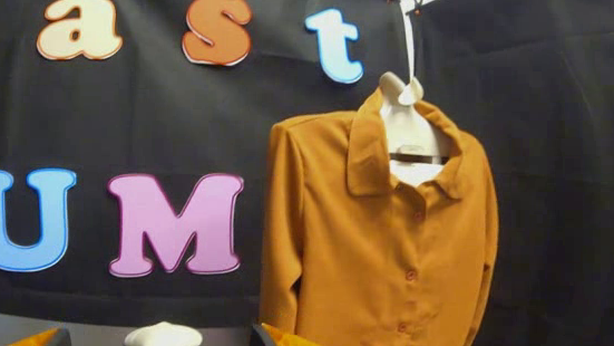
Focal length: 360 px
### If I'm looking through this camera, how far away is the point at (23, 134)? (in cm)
Roughly 68.8 cm.

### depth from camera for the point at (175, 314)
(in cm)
It's 89.4 cm away.

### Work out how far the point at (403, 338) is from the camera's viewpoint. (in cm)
Approximately 51.0 cm.

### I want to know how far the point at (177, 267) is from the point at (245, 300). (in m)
My estimate is 0.236 m.

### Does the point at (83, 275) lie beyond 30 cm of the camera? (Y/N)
Y.

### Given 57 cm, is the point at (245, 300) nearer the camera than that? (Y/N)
N.

